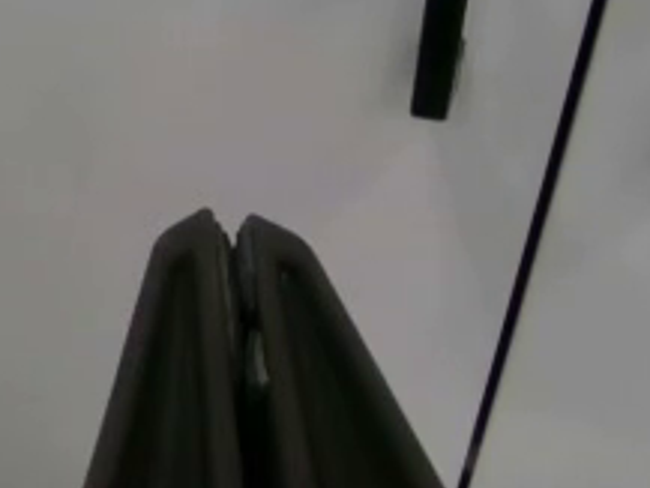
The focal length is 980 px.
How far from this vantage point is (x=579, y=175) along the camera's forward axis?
27.6 cm

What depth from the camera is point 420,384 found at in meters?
0.34

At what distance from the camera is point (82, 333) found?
1.271 ft

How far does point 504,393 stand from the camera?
1.076 ft

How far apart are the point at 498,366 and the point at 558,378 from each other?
0.02 meters

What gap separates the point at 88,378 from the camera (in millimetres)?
404

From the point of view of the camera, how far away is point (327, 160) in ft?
0.97

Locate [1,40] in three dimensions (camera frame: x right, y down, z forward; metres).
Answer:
(-0.106, -0.067, 0.314)

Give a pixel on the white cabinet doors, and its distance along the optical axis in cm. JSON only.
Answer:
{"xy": [106, 4], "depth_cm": 29.3}

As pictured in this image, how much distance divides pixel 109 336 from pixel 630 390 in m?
0.19

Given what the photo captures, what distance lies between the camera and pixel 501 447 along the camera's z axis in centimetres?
34.2

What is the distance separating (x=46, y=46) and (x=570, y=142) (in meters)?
0.16

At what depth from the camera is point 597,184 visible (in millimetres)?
276

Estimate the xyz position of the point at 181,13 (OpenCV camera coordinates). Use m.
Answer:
(-0.041, -0.067, 0.285)

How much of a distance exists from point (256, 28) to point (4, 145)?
11.5 centimetres
